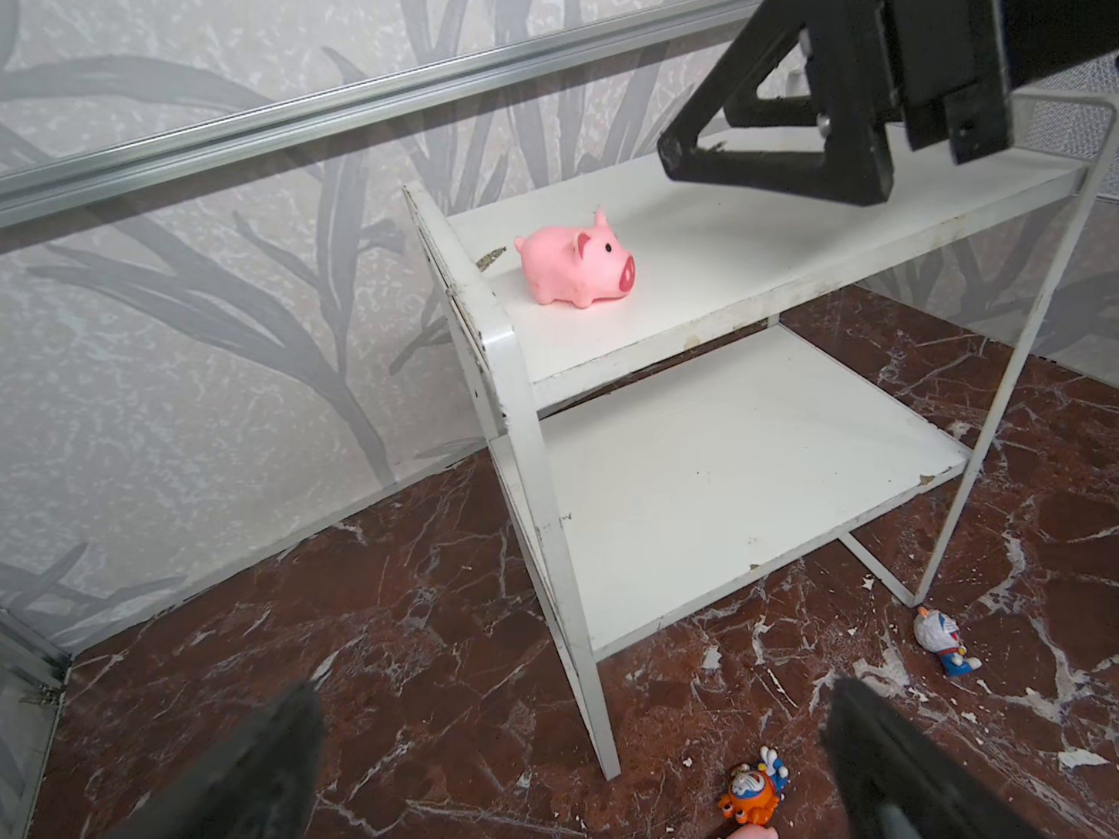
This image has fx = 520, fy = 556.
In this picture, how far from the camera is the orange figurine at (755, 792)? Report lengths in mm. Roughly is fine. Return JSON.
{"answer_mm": 342}
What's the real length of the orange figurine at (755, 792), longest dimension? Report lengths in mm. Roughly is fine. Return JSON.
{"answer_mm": 50}
